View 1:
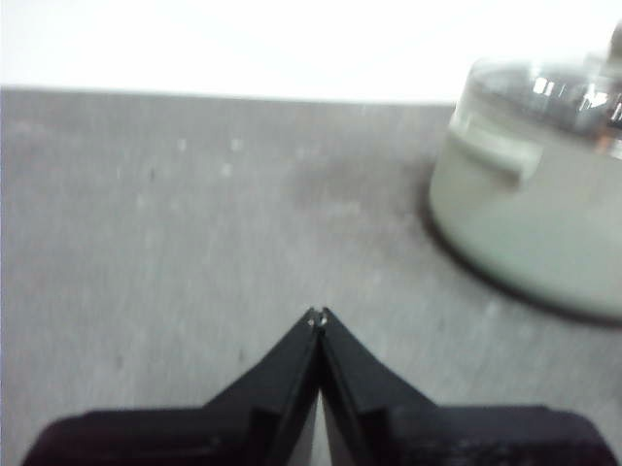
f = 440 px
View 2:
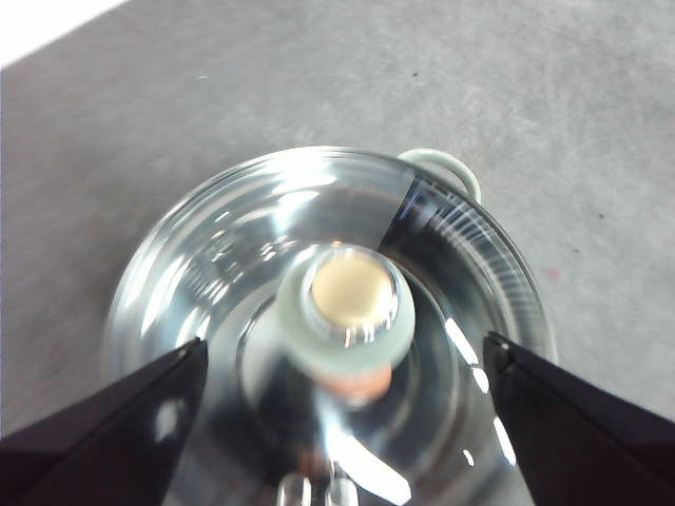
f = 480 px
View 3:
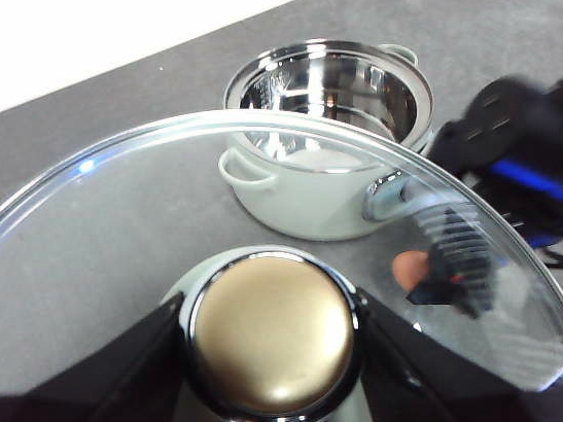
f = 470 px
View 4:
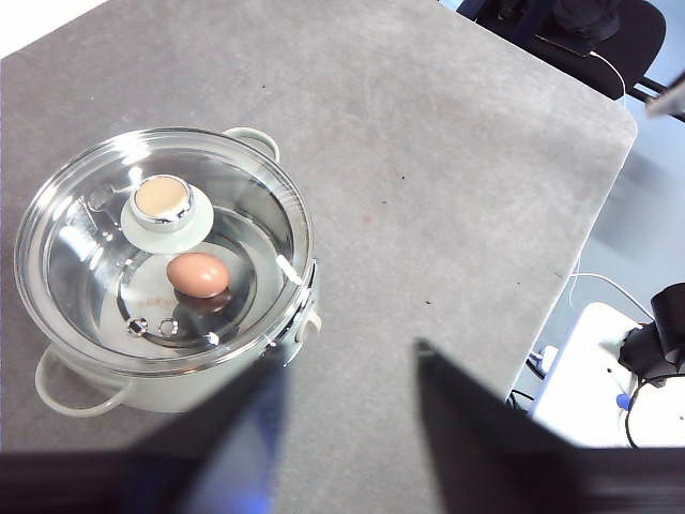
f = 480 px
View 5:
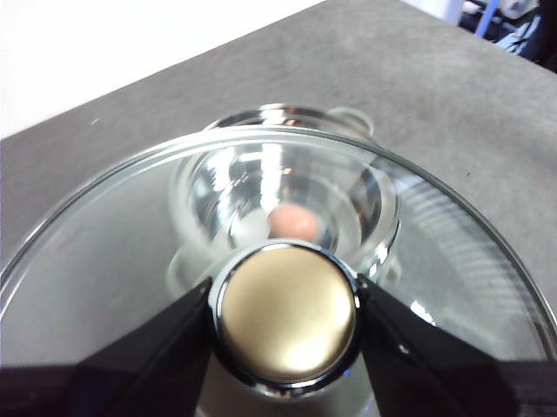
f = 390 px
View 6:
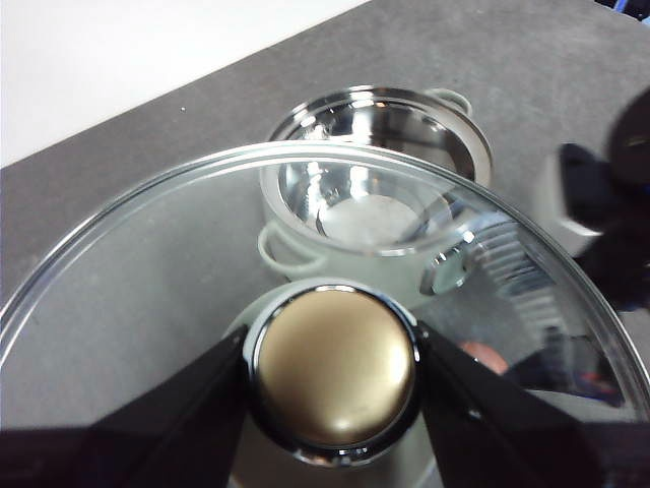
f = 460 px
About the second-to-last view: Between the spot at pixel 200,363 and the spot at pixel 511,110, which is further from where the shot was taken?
spot at pixel 511,110
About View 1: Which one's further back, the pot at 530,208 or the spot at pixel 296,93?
spot at pixel 296,93
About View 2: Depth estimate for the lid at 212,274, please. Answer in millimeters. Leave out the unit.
307
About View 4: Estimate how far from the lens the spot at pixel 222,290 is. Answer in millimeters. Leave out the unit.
501
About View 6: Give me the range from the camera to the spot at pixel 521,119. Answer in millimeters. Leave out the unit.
691
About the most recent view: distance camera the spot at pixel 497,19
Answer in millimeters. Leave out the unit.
842
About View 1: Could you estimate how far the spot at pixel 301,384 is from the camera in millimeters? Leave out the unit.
95
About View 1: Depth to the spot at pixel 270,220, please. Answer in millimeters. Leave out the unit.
417
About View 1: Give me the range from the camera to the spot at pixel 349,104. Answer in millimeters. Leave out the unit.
741
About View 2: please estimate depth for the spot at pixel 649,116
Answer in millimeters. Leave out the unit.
537
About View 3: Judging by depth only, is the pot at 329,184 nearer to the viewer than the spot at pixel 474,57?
yes
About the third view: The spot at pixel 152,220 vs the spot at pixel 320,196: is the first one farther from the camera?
yes
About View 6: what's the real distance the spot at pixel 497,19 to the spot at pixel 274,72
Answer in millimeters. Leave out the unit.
417
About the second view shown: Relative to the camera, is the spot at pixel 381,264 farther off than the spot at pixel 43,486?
yes
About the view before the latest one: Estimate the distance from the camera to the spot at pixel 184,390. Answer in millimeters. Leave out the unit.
96
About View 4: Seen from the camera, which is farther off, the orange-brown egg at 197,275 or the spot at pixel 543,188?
spot at pixel 543,188
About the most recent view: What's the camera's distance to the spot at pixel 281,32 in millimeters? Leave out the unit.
829
